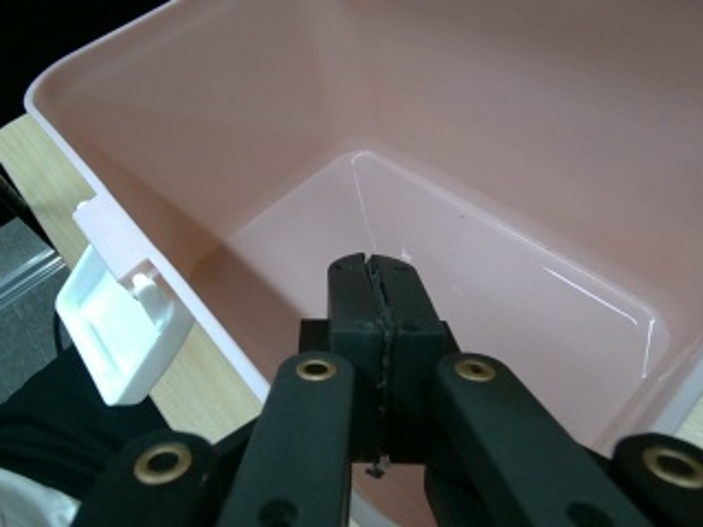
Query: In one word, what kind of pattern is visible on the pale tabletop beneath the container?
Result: Woodgrain
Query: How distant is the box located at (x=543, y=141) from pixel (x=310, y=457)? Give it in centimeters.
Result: I'd say 18.2 cm.
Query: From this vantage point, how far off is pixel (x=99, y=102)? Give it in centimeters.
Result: The camera is 19.1 cm from pixel (x=99, y=102).
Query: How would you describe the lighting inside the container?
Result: The lighting is uneven, with a shadow falling across the left part of the interior and bright reflections on the right.
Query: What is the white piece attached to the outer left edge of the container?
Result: It appears to be a plastic latch or clip attached to the rim of the container.
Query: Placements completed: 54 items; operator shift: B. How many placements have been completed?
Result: 54 items
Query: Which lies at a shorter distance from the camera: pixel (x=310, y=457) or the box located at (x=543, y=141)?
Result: Pixel (x=310, y=457) is the nearer one.
